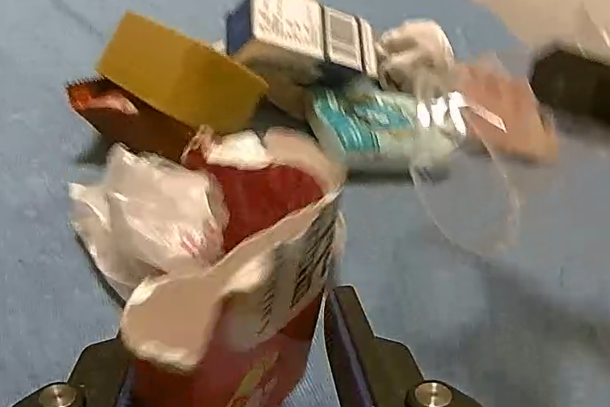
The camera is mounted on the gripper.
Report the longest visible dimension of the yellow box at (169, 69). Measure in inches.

Approximately 3 in.

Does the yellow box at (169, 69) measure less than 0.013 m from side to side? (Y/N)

N

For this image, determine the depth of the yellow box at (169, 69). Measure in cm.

I'd say 19 cm.

